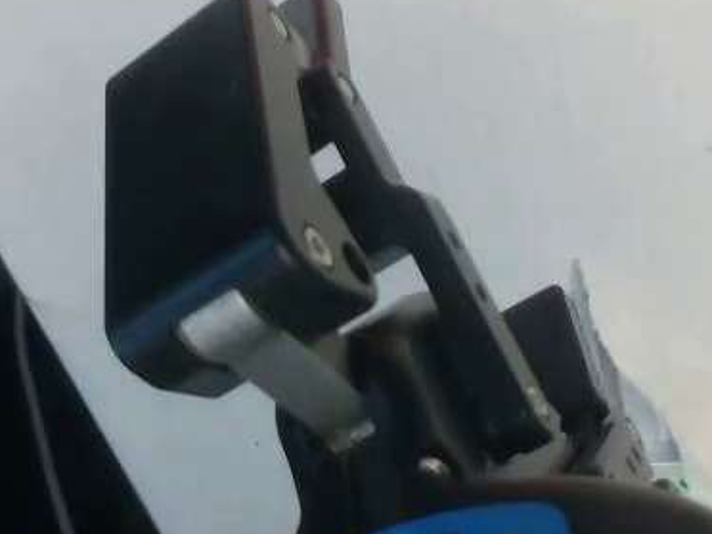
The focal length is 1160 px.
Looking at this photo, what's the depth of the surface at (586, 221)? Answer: About 0.692 metres
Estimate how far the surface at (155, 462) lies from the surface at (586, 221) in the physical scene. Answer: About 0.393 metres
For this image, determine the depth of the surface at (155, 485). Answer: About 0.906 metres
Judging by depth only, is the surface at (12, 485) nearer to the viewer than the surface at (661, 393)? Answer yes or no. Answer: No
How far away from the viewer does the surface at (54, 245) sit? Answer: About 0.765 metres
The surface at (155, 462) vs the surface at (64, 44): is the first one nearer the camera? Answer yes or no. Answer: No
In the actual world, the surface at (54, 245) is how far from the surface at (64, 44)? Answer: About 0.152 metres
